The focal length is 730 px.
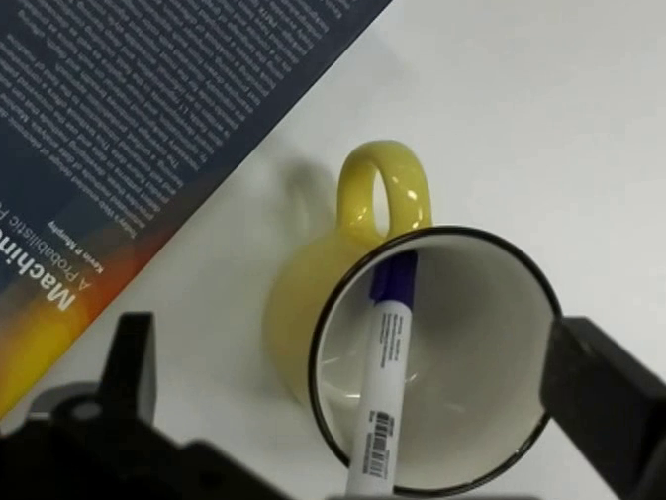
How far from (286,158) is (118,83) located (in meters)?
0.091

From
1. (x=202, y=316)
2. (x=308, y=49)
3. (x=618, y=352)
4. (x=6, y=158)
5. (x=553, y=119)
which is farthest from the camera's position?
(x=553, y=119)

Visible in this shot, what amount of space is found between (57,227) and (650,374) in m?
0.192

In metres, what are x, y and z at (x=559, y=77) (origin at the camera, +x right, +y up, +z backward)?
(0.104, 0.081, -0.363)

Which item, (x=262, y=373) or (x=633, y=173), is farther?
(x=633, y=173)

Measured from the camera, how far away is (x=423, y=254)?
0.308 meters

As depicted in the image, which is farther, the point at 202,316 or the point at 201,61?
the point at 202,316

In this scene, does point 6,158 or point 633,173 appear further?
point 633,173

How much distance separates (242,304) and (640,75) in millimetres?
221

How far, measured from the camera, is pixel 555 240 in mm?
371

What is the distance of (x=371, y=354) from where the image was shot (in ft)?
0.904

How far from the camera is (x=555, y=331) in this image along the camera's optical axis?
0.533 ft

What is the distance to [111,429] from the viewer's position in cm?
10.6

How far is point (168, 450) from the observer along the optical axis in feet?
0.318

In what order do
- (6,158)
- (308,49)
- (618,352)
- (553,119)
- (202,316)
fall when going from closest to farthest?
1. (618,352)
2. (6,158)
3. (308,49)
4. (202,316)
5. (553,119)

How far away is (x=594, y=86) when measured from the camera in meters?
0.370

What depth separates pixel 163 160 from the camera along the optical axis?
0.853 feet

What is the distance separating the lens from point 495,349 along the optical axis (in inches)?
11.77

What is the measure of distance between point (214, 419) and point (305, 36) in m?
0.169

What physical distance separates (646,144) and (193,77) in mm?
234

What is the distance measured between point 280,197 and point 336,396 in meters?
0.093

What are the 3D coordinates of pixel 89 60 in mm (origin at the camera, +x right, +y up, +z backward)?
(-86, 67, -249)

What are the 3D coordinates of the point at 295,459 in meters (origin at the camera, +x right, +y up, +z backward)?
(-0.018, -0.097, -0.338)
